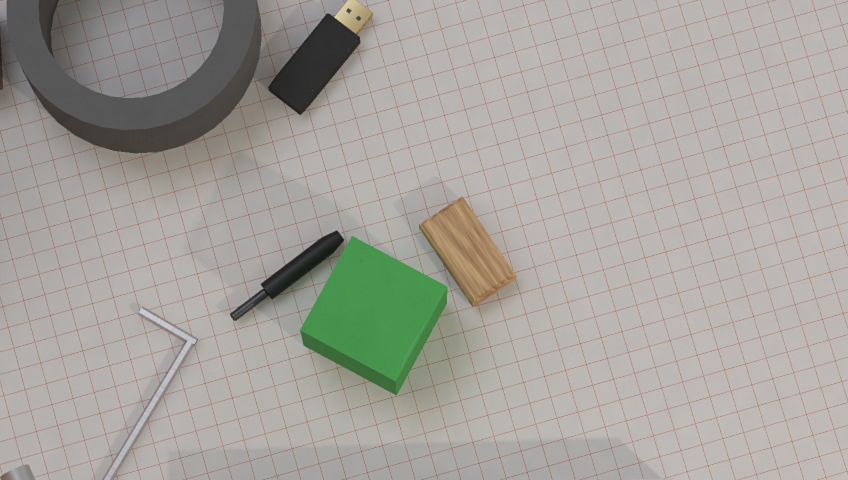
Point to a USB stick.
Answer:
[320,56]

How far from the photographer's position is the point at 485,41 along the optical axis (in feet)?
4.77

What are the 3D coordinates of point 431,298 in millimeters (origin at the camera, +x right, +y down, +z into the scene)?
(3, 24, 1391)

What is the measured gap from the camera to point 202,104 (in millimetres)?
1401

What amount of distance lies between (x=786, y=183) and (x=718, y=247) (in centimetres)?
4.0

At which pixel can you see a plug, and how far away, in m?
(292, 271), 1.430 m

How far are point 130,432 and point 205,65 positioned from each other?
0.16 metres

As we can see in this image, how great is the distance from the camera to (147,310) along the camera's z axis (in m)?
1.43

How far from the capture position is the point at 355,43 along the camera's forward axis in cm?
144.6

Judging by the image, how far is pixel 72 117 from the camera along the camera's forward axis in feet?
4.61

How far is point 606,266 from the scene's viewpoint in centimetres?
143.8

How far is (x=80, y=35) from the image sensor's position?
145.6cm

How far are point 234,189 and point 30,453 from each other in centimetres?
13.9

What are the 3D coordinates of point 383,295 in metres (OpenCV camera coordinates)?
(-0.016, 0.022, 1.392)

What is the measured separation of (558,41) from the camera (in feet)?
4.77

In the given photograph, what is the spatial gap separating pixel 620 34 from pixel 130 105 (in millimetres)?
212
